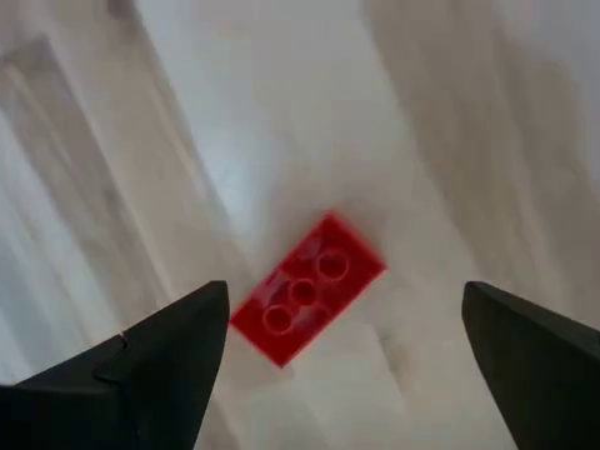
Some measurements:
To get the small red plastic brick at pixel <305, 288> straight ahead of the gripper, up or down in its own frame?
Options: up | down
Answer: down
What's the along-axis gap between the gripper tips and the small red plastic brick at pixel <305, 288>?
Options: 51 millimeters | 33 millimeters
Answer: 51 millimeters
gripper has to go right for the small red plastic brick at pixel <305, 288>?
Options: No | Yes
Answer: No
